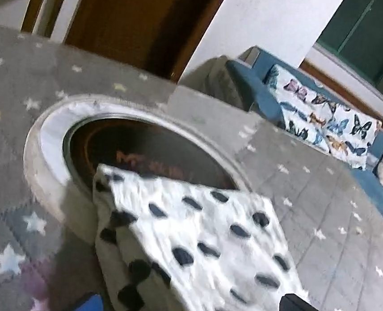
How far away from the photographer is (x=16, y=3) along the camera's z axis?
1852mm

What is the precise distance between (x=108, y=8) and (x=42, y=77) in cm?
202.4

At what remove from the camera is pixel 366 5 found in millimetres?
2835

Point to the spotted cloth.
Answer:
[213, 252]

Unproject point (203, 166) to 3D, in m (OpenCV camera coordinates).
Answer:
(0.017, 0.015, 0.462)

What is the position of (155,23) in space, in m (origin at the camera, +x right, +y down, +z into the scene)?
(-0.260, -0.989, 2.342)

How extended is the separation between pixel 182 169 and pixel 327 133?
7.397 feet

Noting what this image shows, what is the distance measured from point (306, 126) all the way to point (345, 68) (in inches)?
46.44

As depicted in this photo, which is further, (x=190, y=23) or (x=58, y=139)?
(x=190, y=23)

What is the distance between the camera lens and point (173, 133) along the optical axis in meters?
0.501

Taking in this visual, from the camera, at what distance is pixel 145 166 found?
1.282 ft

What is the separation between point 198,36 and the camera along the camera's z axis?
2.210 metres

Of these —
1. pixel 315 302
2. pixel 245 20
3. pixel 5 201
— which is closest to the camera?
pixel 5 201

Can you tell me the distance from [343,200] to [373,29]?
3180 mm

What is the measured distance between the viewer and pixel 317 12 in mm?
2220

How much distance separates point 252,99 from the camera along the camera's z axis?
5.473ft

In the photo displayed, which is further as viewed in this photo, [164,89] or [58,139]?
[164,89]

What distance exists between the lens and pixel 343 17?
9.526 ft

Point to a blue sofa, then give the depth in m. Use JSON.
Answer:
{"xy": [258, 89], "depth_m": 1.779}
